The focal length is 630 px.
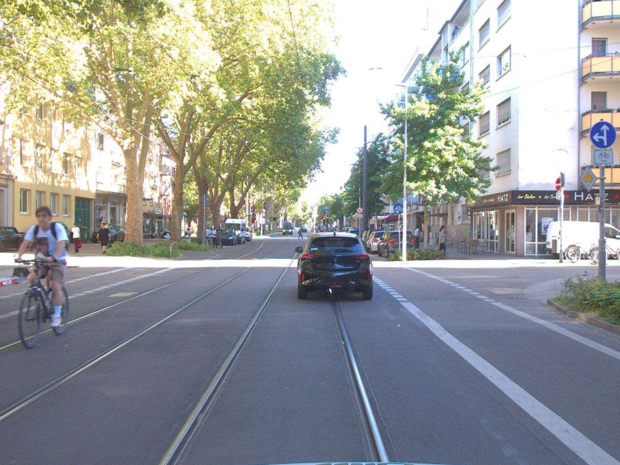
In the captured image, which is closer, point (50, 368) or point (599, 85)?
point (50, 368)

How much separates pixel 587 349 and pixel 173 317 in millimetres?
6815

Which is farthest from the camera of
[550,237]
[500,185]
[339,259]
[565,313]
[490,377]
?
[500,185]

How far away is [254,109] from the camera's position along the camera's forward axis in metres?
49.3

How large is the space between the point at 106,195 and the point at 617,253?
49.5 meters

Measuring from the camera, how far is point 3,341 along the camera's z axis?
28.6 ft

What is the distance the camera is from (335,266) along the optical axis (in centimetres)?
1330

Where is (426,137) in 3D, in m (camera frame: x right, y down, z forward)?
(6.17, -4.80, 32.94)

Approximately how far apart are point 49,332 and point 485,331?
21.3 feet

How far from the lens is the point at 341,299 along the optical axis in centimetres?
1399

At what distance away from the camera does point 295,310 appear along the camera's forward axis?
1198 centimetres

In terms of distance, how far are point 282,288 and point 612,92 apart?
1000 inches

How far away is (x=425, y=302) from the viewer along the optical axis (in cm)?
1361

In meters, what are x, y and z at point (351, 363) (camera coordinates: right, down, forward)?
(0.49, 1.46, 7.40)

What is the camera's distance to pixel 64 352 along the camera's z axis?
8099mm

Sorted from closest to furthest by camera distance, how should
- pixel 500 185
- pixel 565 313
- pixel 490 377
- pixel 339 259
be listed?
pixel 490 377, pixel 565 313, pixel 339 259, pixel 500 185

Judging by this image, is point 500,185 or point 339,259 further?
point 500,185

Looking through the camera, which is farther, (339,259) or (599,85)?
(599,85)

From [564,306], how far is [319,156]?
67.9 metres

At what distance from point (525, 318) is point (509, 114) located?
26.2 meters

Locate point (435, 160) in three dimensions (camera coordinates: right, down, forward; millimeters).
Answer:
(6386, -3513, 31717)

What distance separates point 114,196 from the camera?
219 ft

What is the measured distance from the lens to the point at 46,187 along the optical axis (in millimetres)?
50023
